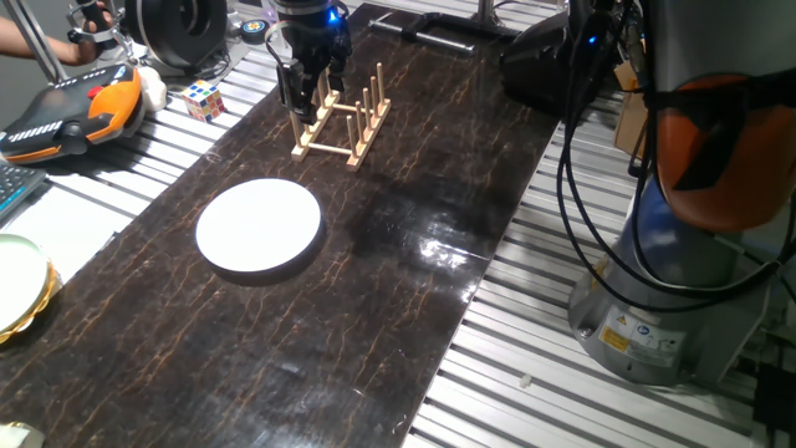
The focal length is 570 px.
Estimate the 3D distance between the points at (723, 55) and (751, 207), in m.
0.13
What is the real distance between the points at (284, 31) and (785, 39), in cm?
53.1
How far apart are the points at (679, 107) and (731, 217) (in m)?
0.10
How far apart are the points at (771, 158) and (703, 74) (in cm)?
8.6
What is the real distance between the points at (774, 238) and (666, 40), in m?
0.19
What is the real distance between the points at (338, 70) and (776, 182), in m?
0.57
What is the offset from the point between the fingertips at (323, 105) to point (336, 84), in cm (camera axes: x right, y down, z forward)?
1.6, -3.5, 1.9
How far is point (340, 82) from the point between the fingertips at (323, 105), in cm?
4.4
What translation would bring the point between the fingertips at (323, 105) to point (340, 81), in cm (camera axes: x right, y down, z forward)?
2.2, -3.7, 1.2
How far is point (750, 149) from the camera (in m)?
0.46
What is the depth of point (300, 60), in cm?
73.1
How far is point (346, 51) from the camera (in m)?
0.82
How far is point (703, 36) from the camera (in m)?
0.45
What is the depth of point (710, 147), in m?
0.47
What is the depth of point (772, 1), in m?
0.42
